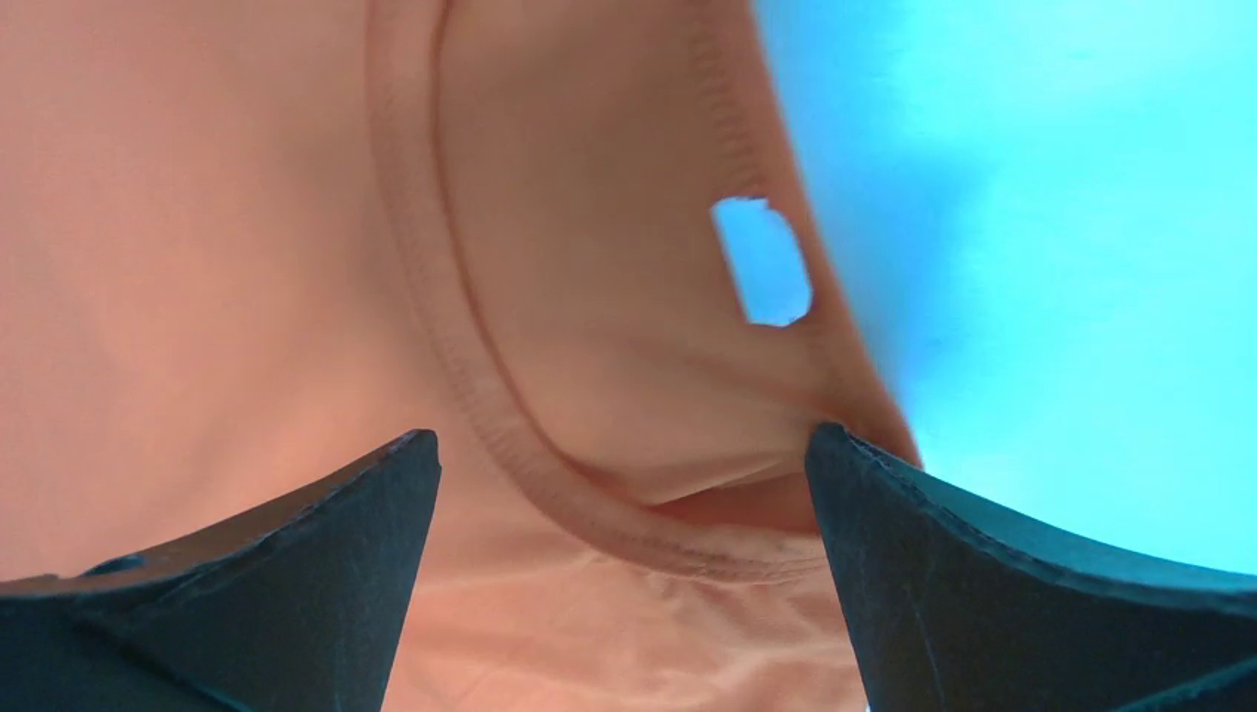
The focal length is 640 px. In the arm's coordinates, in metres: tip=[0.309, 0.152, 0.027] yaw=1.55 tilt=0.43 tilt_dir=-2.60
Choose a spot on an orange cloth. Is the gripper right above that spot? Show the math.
Orange cloth: at (359, 233)
Where the gripper would land: (625, 423)
Offset right in the picture: about -0.068 m
Offset up in the picture: about 0.040 m
Picture right, in the arm's axes = (cos(yaw), sin(yaw)) = (cos(1.55), sin(1.55)) = (0.021, 1.000)
Picture up, in the arm's axes = (-sin(yaw), cos(yaw)) = (-1.000, 0.021)
Move = offset right * picture right + offset up * picture up = -0.068 * (0.021, 1.000) + 0.040 * (-1.000, 0.021) = (-0.041, -0.067) m
Target = tip + move = (0.309, 0.152) + (-0.041, -0.067) = (0.268, 0.085) m
Length of the move = sqrt((-0.041)^2 + (-0.067)^2) = 0.079 m
Lined up (within 0.02 m)? 0.079 >= 0.02, so no
